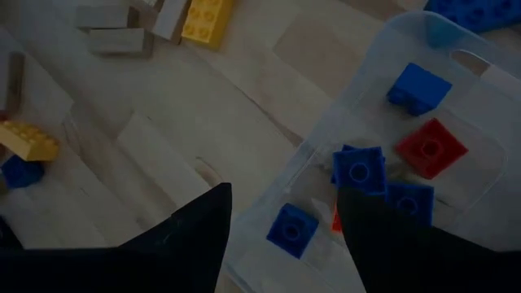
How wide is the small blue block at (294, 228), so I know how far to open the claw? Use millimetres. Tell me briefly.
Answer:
Roughly 32 mm.
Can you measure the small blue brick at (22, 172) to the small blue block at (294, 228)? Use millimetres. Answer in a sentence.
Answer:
They're about 325 mm apart.
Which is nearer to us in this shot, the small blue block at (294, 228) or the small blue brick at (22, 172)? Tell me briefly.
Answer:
Going with the small blue block.
